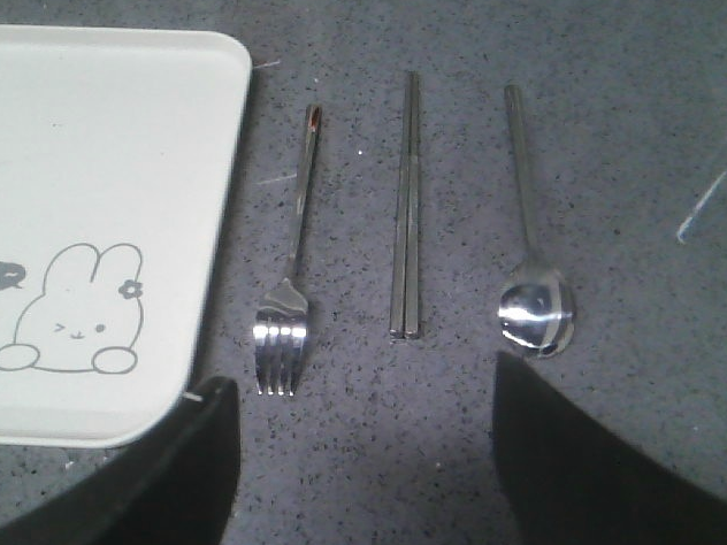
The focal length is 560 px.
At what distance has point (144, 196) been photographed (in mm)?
315

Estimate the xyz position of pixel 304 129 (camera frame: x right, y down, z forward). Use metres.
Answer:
(-0.036, -0.087, 0.343)

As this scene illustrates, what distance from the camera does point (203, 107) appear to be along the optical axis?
349mm

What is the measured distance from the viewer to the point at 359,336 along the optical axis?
0.903 feet

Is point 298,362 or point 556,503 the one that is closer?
point 556,503

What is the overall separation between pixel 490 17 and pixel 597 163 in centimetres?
14.2

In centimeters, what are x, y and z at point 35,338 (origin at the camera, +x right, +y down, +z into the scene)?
(-15.7, 3.2, 27.3)

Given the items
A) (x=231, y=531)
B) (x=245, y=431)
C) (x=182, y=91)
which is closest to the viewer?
(x=231, y=531)

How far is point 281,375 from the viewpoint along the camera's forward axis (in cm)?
26.5

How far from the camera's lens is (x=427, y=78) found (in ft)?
1.20

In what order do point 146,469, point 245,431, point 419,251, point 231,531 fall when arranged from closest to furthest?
point 146,469 < point 231,531 < point 245,431 < point 419,251

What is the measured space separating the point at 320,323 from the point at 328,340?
0.033 ft

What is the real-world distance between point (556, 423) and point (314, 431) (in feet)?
0.58

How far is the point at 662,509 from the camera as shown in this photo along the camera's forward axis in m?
0.07

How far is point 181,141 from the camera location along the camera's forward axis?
0.34 metres

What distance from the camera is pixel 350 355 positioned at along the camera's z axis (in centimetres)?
27.0

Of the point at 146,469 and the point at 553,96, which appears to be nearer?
the point at 146,469

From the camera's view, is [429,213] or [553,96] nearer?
[429,213]

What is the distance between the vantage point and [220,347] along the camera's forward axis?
0.27 meters

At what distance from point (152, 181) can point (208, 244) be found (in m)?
0.06

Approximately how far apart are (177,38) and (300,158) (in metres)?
0.13

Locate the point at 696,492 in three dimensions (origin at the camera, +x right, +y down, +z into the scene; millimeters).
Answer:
(41, 27, 72)

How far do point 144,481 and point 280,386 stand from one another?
18.7 cm
